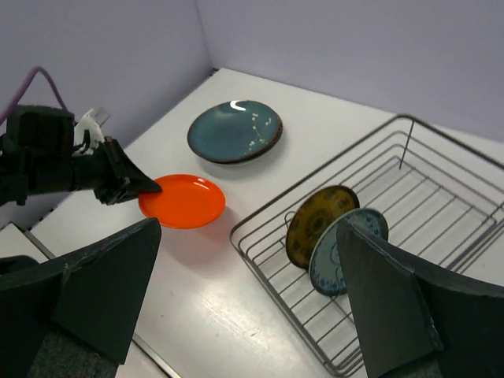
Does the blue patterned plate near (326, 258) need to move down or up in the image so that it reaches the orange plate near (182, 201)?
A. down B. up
B. up
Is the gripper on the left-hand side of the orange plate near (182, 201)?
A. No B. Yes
A. No
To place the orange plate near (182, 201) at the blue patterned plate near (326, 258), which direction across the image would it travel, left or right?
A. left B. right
B. right
